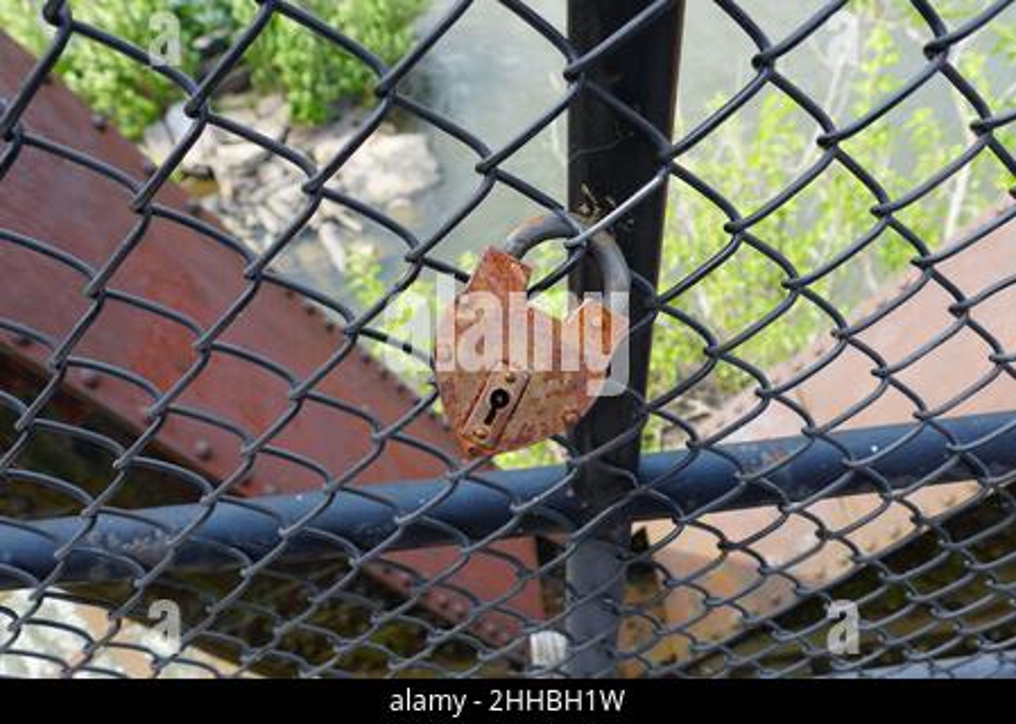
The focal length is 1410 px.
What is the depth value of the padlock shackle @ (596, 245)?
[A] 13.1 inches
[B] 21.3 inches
[B] 21.3 inches
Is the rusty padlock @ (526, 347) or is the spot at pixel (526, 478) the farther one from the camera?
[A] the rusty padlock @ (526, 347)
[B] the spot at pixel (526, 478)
[B] the spot at pixel (526, 478)
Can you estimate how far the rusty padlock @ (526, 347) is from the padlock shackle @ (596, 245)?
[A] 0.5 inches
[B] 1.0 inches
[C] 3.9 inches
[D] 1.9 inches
[D] 1.9 inches
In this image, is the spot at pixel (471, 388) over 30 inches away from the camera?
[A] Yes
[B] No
[B] No
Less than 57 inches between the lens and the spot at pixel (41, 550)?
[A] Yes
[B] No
[A] Yes
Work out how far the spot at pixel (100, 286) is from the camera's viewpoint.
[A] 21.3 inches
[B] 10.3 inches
[A] 21.3 inches
